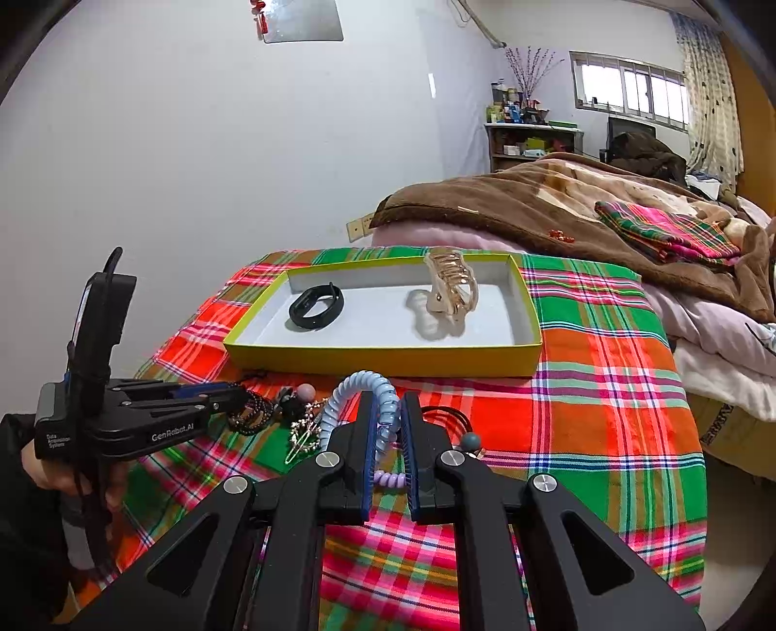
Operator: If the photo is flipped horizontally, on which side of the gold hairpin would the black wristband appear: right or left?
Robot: right
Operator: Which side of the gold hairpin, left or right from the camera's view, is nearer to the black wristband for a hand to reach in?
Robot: left
